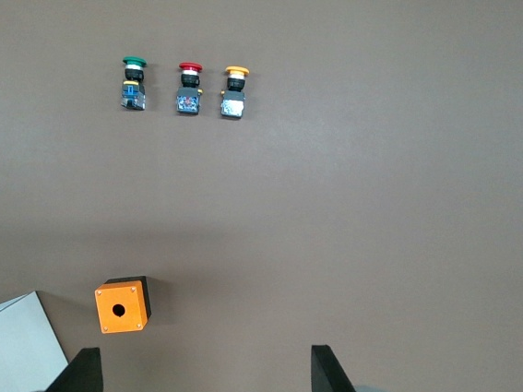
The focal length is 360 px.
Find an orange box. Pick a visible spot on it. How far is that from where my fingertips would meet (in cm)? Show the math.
Where the fingertips would meet: pixel (206, 352), depth ≈ 16.4 cm
Orange box: pixel (122, 299), depth ≈ 59.4 cm
Forward = object depth − fingertip depth = 59.4 − 16.4 = 43.0 cm
Right of the fingertips ≈ -16.9 cm
Down from the fingertips ≈ 6.8 cm
Distance = √(forward² + right² + down²) = √(43.0² + (-16.9)² + 6.8²) = 46.7 cm
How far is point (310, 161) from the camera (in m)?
0.617
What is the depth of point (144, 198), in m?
0.634
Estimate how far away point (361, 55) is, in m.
0.589
